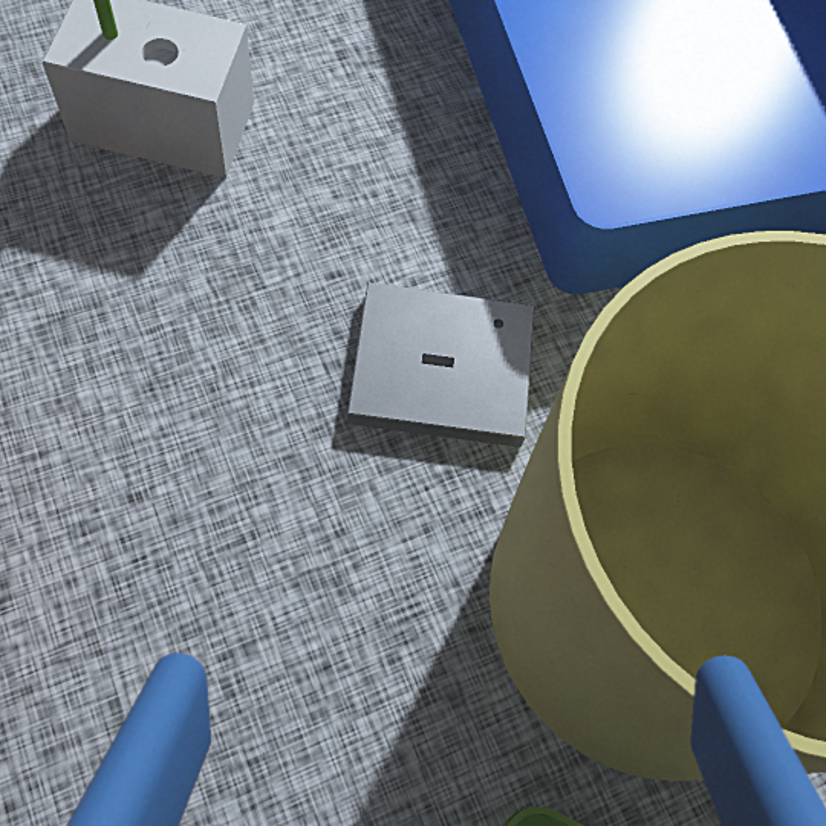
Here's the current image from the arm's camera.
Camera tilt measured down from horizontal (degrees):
66°
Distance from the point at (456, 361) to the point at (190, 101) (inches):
5.7 in
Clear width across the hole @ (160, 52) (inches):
0.6 in
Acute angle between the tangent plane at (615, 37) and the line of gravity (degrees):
90°
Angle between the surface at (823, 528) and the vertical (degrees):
3°
